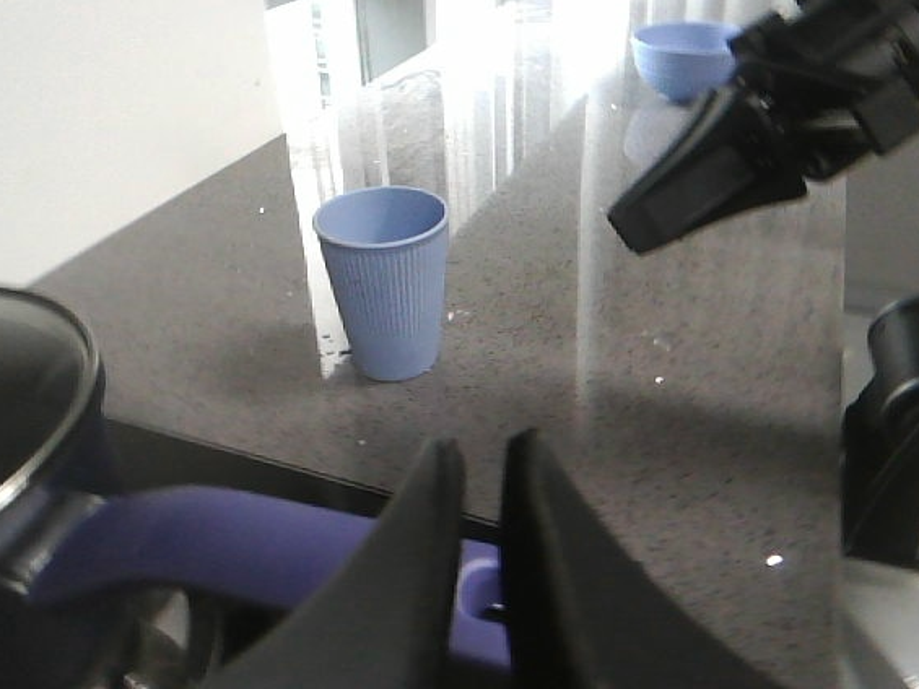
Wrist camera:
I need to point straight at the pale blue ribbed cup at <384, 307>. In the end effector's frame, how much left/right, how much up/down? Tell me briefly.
It's 5.6 cm to the left and 12.1 cm down.

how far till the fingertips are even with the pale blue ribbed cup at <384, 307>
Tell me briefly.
Close to 34.7 cm.

